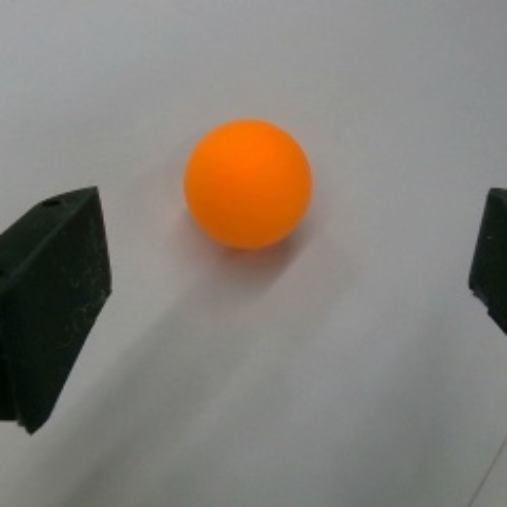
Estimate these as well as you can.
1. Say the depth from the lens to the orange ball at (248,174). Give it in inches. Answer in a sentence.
The camera sees the orange ball at (248,174) at a depth of 5.2 in.
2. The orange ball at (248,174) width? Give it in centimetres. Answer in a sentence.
Measured across, the orange ball at (248,174) comes to 3.8 cm.
